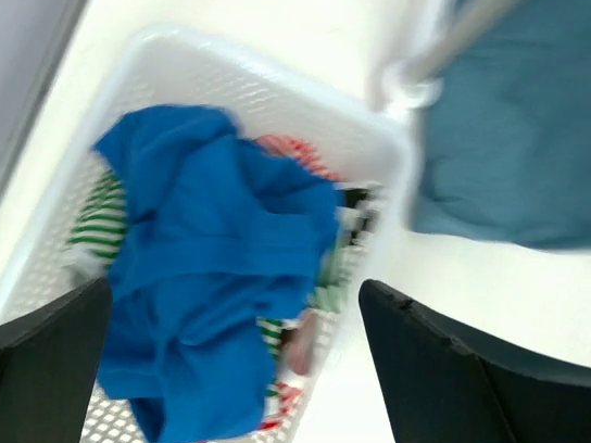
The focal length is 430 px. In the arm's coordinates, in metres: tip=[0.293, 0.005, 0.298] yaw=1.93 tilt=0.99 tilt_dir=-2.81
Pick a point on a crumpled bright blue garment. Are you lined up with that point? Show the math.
Crumpled bright blue garment: at (212, 265)
Spot straight below the gripper: (231, 289)
Offset right in the image ≈ -0.013 m
Offset up in the image ≈ 0.016 m
Image right, in the arm's axes = (cos(yaw), sin(yaw)) = (cos(1.93), sin(1.93)) = (-0.352, 0.936)
Image up, in the arm's axes = (-sin(yaw), cos(yaw)) = (-0.936, -0.352)
Move = offset right × image right + offset up × image up = -0.013 × (-0.352, 0.936) + 0.016 × (-0.936, -0.352) = (-0.010, -0.018) m
New position = tip + move = (0.293, 0.005) + (-0.010, -0.018) = (0.283, -0.013) m
Length of the move = √((-0.010)² + (-0.018)²) = 0.021 m
Lined up (within 0.02 m)? 0.021 ≥ 0.02, so no
